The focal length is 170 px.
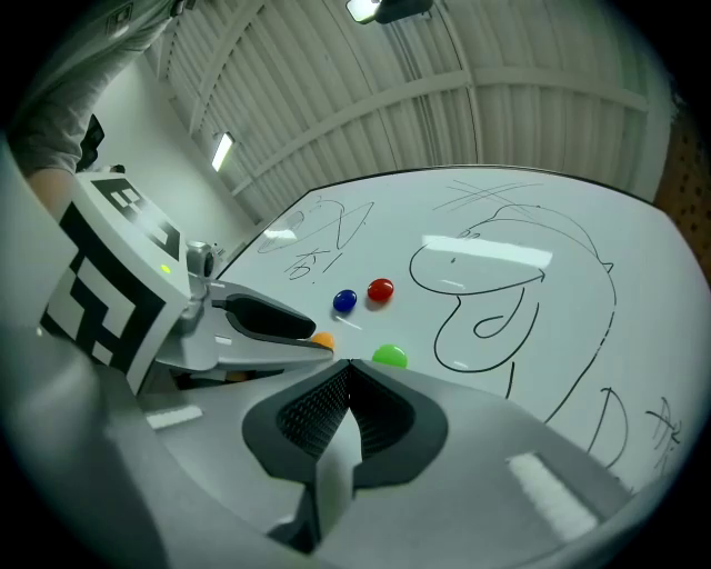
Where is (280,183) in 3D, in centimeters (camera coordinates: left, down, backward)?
(119.8, -154.8, -236.3)

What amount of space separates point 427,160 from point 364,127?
648 millimetres

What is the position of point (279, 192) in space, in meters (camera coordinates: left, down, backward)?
(1.296, -1.496, -2.554)

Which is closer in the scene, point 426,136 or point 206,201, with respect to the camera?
point 426,136

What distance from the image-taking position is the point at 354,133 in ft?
4.339

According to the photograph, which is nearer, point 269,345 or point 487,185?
point 269,345

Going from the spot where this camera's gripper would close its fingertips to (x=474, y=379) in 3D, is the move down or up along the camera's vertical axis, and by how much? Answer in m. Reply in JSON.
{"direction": "down", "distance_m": 0.023}

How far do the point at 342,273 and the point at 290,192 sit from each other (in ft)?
9.188

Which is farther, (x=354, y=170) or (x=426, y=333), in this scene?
(x=354, y=170)

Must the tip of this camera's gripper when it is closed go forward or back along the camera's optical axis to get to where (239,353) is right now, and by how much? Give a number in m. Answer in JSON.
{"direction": "back", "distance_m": 0.025}

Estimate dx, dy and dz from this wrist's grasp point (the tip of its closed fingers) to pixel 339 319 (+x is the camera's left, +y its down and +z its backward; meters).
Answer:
(0.011, -0.008, -0.080)

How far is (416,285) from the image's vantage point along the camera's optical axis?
177mm

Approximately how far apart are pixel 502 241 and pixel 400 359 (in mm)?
185

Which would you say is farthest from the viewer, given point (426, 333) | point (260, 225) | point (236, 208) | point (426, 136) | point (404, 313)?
point (260, 225)

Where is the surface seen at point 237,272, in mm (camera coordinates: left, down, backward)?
(314, -19, -395)

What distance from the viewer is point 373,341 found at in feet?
0.507

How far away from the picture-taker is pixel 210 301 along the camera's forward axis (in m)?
0.099

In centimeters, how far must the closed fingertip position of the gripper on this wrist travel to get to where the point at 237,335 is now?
7.2

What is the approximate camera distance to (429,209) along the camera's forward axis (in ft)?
0.839

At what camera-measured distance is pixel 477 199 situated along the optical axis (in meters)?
0.229

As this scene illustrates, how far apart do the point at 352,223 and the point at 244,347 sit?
0.914ft

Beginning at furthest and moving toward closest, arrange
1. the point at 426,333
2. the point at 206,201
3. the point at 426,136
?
the point at 206,201, the point at 426,136, the point at 426,333

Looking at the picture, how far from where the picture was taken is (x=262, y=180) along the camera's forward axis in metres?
2.471

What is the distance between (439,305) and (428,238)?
0.104 metres

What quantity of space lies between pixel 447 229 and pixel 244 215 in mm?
4178

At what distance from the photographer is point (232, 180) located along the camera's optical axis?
8.648ft

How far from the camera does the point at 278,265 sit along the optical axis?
326 mm
